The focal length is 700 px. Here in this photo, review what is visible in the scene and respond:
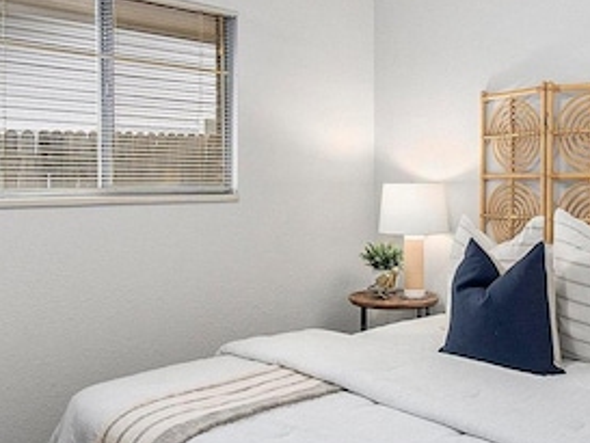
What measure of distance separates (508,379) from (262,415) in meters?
0.80

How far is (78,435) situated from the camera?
7.10 feet

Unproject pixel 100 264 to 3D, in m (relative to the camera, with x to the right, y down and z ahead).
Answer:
(-0.82, 0.19, 3.08)

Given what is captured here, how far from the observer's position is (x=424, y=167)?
3.79m

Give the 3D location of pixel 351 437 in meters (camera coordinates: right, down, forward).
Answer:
(0.15, 0.55, 1.76)

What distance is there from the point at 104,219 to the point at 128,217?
0.11 meters

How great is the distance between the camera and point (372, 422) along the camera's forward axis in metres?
1.87

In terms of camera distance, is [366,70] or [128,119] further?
[366,70]

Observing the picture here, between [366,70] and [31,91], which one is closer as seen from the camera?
[31,91]

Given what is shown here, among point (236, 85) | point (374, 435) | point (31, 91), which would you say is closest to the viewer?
point (374, 435)

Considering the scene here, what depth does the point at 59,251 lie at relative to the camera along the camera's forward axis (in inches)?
117

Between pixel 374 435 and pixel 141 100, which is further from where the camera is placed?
pixel 141 100

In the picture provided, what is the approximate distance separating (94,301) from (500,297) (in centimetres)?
171

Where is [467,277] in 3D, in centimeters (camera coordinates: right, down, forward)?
(65, 21, 253)

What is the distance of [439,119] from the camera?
3.70 meters

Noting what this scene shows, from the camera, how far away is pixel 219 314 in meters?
3.43

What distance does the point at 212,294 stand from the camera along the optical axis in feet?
11.2

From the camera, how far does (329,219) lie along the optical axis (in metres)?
3.88

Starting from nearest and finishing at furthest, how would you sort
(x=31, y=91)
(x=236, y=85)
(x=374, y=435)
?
(x=374, y=435) → (x=31, y=91) → (x=236, y=85)

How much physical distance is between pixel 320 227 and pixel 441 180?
2.33ft

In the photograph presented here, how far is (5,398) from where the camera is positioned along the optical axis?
2.85 m

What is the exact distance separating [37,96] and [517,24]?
7.21 ft

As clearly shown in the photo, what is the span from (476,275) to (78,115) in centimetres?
181
